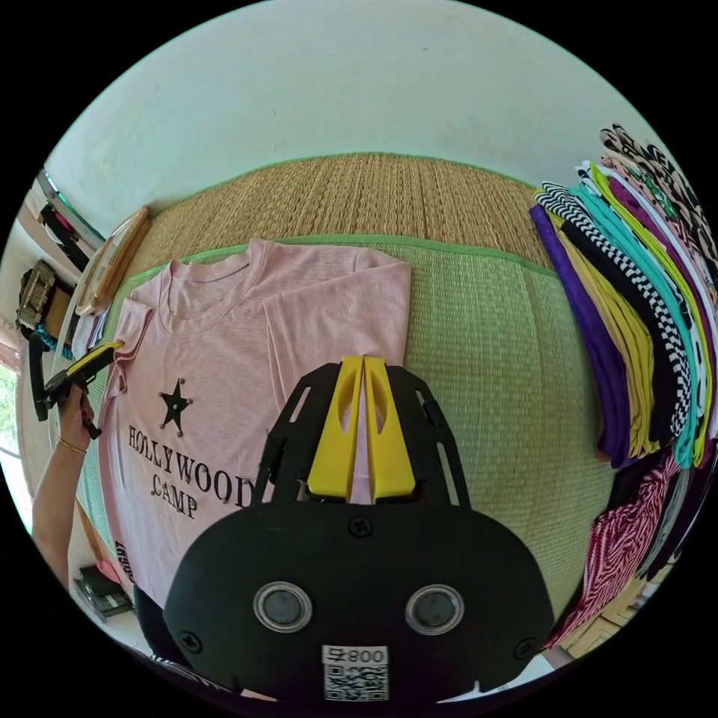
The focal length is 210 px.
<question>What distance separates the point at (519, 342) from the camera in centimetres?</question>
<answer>20.7 centimetres, roughly.</answer>
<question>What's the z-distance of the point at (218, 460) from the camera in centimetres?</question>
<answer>Its depth is about 20.9 centimetres.</answer>
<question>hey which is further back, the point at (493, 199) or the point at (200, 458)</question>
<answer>the point at (493, 199)</answer>
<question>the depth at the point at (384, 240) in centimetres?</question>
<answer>Roughly 25.8 centimetres.</answer>
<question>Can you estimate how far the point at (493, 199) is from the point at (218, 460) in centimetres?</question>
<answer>About 61.2 centimetres apart.</answer>
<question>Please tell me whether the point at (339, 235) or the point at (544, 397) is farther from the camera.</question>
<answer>Looks like the point at (339, 235).</answer>
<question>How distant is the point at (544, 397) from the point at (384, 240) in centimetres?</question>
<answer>That's roughly 28.8 centimetres.</answer>
